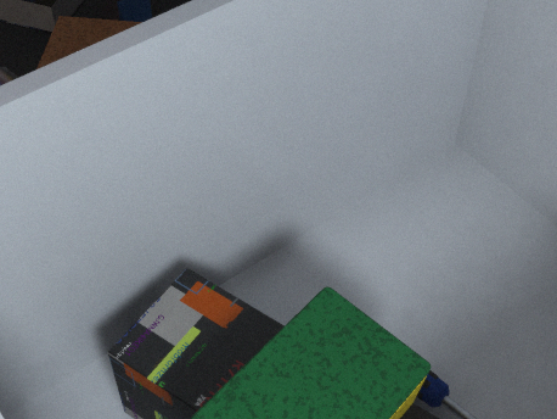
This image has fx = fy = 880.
Could you estimate how far the spot at pixel (228, 267) is from the camera? Use centimetres. A rough figure will do. Answer in JSON. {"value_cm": 57}
How far is the sponge at (305, 413) from me, looking through this camera? Use centimetres. A rough figure will do. Answer in JSON. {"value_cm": 39}
Range to the spot at pixel (349, 411)? Use centimetres. A rough figure will do. Answer in JSON. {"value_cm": 39}
closest to cam between the spot at pixel (296, 325) and the spot at pixel (88, 373)? Answer in JSON. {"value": "spot at pixel (296, 325)"}
Compute the norm of the vector from the spot at pixel (228, 267) to the sponge at (305, 413). Use centimetres. A rough figure will do. Answer in JSON. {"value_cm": 19}
How far is the spot at pixel (331, 12) from where the picture was taken? Use centimetres. A rough figure will do. Answer in JSON. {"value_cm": 47}
Is the spot at pixel (247, 233) less than 110 centimeters from the camera? Answer in JSON. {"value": true}
